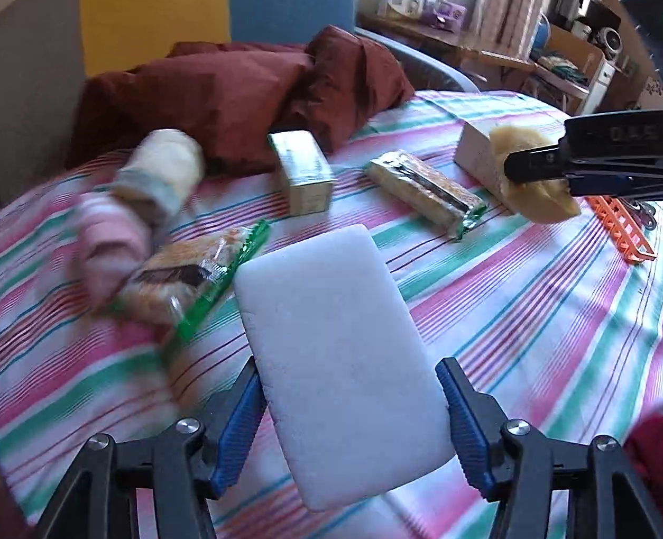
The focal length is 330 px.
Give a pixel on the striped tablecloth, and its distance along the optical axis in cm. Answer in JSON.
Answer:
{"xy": [543, 308], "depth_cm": 20.0}

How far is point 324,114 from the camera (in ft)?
0.926

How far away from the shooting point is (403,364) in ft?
0.322

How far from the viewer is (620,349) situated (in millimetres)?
176

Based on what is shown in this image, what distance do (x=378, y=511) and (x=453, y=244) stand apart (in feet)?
0.621

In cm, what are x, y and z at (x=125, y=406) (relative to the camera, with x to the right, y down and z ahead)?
(-11.2, 7.2, 13.7)

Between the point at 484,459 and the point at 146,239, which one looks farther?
the point at 146,239

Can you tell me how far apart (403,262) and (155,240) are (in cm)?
17.5

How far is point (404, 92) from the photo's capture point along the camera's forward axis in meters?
0.362

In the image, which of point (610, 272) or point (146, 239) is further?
point (610, 272)

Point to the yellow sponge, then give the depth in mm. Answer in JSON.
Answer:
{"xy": [533, 202], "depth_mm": 169}

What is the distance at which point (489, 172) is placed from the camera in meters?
0.285

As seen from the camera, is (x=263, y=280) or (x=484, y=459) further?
(x=263, y=280)

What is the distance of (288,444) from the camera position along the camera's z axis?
91mm

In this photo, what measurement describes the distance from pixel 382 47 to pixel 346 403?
1.259 feet

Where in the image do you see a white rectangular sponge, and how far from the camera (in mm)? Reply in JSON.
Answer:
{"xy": [338, 356], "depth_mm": 100}

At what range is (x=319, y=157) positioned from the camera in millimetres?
235

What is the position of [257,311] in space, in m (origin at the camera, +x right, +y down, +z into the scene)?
(-0.025, 0.014, 0.107)

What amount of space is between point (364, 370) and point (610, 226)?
0.376m

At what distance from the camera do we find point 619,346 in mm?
178
